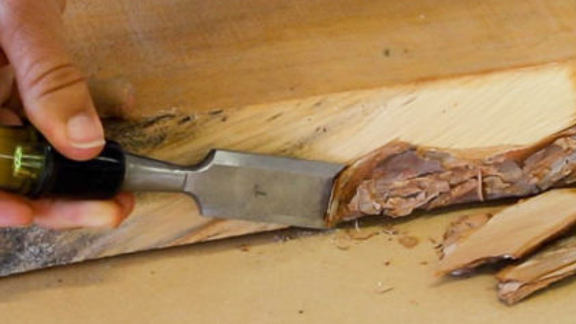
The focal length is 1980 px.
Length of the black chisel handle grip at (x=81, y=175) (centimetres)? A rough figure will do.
around 4 cm
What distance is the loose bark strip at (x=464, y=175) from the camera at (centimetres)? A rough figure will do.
around 84 cm
